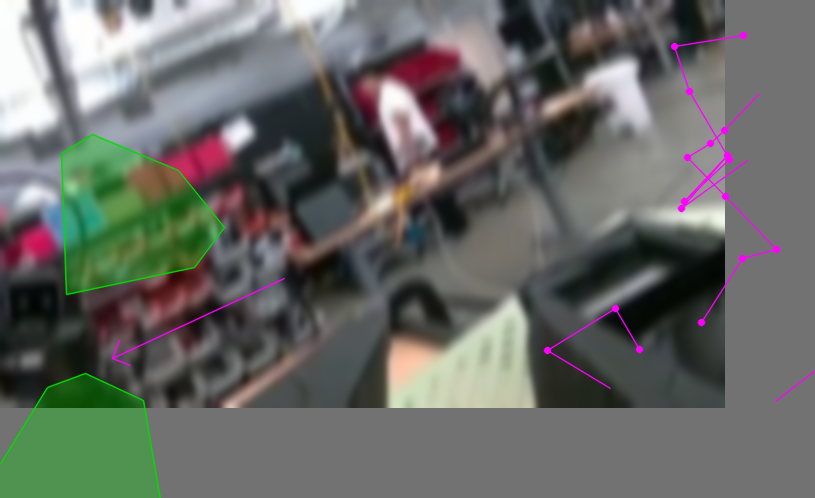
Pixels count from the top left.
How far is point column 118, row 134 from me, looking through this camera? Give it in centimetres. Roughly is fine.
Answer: 471 cm.
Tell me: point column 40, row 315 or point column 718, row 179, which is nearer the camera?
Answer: Point column 40, row 315.
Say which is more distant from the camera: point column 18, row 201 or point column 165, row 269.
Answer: Point column 18, row 201.
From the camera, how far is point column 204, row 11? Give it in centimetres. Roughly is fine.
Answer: 448 cm.
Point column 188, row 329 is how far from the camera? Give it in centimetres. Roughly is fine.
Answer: 230 cm.
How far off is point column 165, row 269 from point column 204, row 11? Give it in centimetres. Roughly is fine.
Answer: 279 cm.
